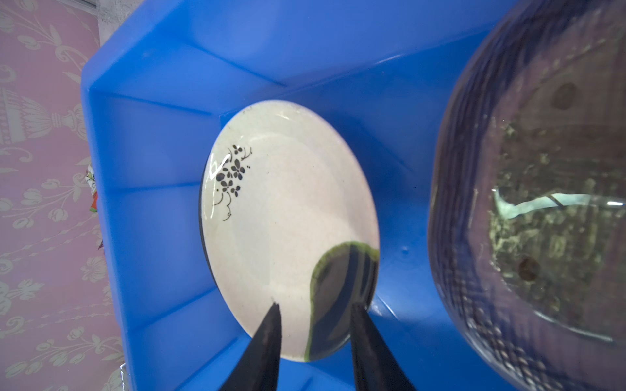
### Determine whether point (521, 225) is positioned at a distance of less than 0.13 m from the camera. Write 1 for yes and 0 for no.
1

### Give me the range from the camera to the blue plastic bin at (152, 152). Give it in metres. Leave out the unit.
0.171

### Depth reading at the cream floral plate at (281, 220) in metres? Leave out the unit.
0.161

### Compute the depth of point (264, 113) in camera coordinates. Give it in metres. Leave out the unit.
0.139

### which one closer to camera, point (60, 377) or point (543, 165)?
point (543, 165)

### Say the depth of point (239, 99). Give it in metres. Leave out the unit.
0.175

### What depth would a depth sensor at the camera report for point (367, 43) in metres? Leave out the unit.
0.108

